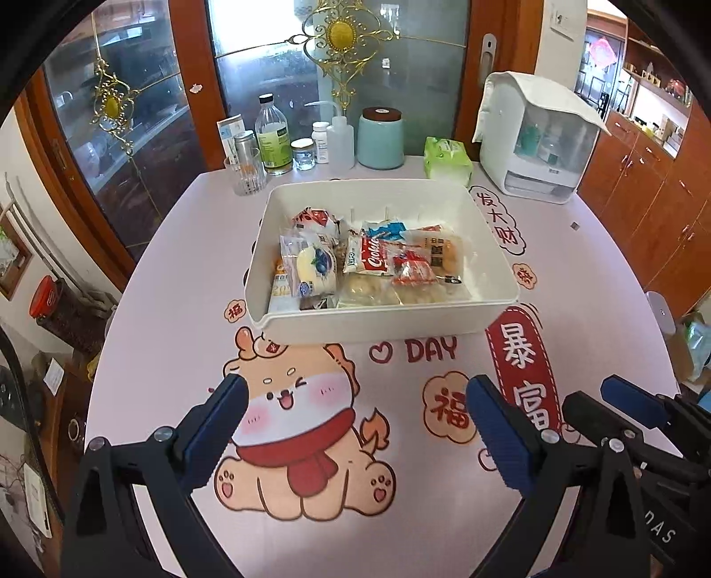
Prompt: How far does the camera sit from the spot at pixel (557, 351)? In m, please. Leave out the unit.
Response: 0.321

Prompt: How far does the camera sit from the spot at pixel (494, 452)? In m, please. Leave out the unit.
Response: 0.078

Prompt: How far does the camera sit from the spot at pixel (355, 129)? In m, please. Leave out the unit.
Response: 0.595

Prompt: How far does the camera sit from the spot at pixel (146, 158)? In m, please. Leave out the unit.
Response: 1.096

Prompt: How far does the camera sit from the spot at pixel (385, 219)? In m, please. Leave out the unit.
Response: 0.462

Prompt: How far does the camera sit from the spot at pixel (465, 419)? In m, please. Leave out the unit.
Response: 0.281

